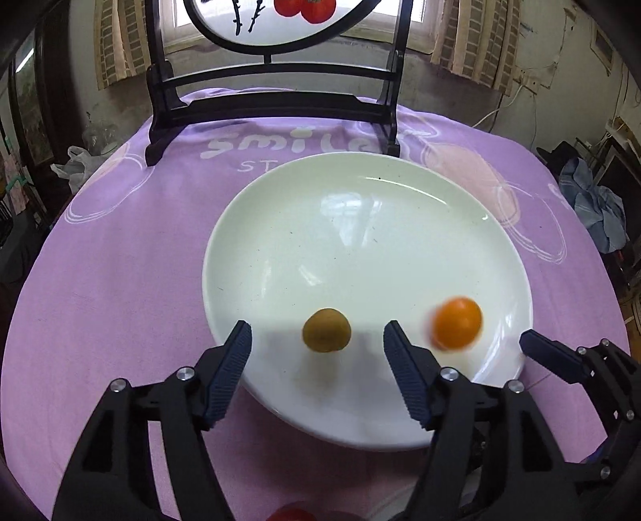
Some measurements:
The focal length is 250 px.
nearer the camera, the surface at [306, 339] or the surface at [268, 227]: surface at [306, 339]
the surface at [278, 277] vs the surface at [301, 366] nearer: surface at [301, 366]
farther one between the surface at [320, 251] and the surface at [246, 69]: surface at [246, 69]
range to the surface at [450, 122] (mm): 377
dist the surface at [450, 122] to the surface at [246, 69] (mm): 382
